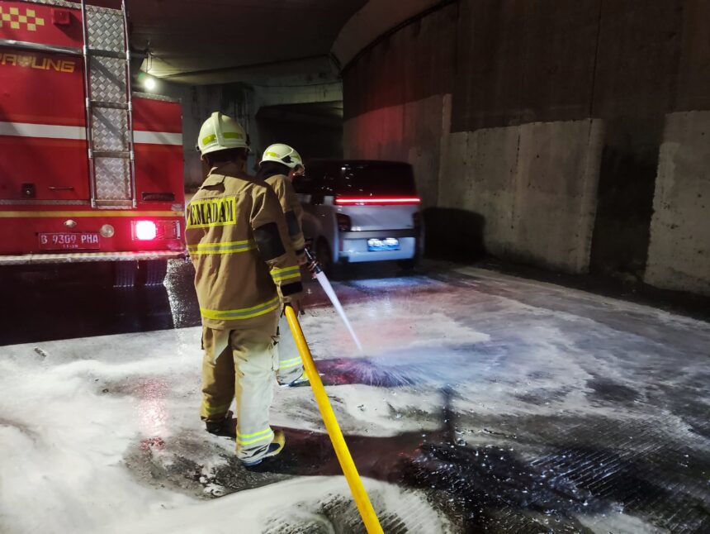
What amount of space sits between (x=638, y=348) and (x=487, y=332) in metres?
1.51

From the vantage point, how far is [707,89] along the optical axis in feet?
20.8

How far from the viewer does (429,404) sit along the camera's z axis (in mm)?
3863

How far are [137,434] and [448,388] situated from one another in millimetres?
2336

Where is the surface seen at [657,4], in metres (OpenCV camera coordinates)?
(4.01, -3.47, 6.77)

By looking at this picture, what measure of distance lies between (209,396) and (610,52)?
24.3 feet

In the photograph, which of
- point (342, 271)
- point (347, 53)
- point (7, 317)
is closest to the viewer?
point (7, 317)

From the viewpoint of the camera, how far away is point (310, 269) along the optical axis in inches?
161

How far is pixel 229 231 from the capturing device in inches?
112

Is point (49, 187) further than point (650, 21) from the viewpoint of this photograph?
No

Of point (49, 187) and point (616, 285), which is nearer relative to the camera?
point (49, 187)

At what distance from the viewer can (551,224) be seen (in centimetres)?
861

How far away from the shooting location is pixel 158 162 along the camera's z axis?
5254mm

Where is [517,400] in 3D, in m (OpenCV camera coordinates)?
(1.26, 1.04, 3.98)

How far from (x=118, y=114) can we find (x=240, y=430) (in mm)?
3573

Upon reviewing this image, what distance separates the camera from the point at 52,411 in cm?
362

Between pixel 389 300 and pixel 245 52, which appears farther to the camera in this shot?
pixel 245 52

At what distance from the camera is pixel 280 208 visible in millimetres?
2883

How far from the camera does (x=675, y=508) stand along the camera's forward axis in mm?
2695

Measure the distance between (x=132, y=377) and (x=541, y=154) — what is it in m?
7.28

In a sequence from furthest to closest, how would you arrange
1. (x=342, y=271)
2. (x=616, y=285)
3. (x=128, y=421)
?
(x=342, y=271) → (x=616, y=285) → (x=128, y=421)

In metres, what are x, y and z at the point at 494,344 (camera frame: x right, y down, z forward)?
(1.44, 0.80, 5.30)

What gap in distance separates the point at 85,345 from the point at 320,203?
4.36 metres
